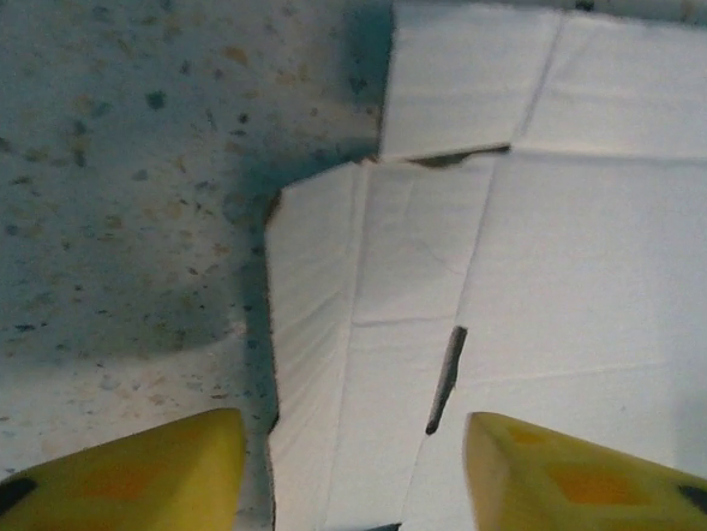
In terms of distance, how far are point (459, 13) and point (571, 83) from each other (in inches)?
1.14

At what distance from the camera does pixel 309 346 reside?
108 millimetres

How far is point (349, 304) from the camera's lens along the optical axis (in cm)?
10.6

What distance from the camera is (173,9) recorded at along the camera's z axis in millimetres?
71

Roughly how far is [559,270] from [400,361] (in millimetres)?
47

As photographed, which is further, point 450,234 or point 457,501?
point 457,501

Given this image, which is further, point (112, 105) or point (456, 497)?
point (456, 497)

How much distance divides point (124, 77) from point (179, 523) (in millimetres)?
67

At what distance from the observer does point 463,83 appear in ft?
0.288

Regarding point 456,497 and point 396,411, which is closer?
point 396,411

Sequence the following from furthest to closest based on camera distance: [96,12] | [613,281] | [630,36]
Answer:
1. [613,281]
2. [630,36]
3. [96,12]

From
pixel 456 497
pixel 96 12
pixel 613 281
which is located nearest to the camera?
pixel 96 12

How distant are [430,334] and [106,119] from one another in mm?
85

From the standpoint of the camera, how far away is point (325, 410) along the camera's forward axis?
121 mm

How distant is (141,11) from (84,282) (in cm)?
5.0

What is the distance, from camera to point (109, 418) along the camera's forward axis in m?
0.106

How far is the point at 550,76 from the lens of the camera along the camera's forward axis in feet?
0.301

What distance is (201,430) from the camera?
0.079m

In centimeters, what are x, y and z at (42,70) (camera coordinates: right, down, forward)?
(-4.8, -3.0, 7.0)

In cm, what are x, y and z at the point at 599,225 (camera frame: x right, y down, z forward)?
(6.1, -1.0, 11.7)

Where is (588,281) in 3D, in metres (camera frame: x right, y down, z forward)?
(0.063, 0.004, 0.126)

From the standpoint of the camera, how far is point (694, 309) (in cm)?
14.7

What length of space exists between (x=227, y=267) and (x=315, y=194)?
2.4cm
